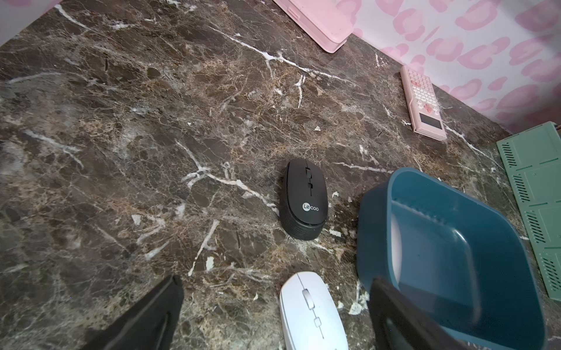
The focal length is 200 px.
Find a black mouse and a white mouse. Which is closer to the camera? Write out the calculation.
Black mouse: at (302, 208), depth ≈ 22.2 cm
White mouse: at (312, 326), depth ≈ 18.6 cm
Comparison: 18.6 < 22.2
Closer: white mouse
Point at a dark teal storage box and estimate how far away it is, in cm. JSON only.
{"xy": [466, 278], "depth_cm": 30.3}
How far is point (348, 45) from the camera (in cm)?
42.2
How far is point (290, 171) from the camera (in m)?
0.24
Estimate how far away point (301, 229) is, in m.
0.22
